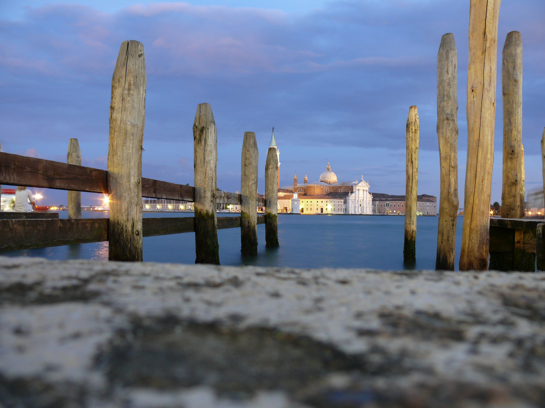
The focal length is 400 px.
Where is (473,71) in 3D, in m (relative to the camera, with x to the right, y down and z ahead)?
(1.99, -1.31, 3.99)

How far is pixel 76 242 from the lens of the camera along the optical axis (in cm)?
299

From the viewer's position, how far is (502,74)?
5309 millimetres

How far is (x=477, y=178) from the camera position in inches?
154

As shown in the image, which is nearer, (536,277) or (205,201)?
(536,277)

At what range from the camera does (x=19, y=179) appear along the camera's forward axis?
8.09 feet

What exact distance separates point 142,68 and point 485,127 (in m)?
3.21

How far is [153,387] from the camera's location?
0.29 m

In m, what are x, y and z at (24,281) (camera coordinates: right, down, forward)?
(-0.34, 0.11, 0.56)

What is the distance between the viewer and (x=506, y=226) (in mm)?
4641

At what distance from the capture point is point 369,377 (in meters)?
0.31

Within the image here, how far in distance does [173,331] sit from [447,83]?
16.8 ft

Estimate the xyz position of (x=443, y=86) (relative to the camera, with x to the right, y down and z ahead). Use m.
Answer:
(2.03, -1.40, 4.79)

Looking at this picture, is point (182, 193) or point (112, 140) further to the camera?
point (182, 193)

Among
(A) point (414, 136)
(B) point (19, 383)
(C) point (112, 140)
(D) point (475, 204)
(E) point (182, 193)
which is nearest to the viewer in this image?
(B) point (19, 383)

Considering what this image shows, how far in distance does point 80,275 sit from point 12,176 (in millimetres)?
2224

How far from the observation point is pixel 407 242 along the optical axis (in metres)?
7.87

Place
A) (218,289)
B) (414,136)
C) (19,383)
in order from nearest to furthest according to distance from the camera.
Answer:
1. (19,383)
2. (218,289)
3. (414,136)

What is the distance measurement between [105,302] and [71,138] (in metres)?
8.09

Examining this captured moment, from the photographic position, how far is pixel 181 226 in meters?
4.72

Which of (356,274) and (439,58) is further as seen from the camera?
(439,58)

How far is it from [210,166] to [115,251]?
1919 mm

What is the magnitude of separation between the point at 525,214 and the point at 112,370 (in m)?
9.59
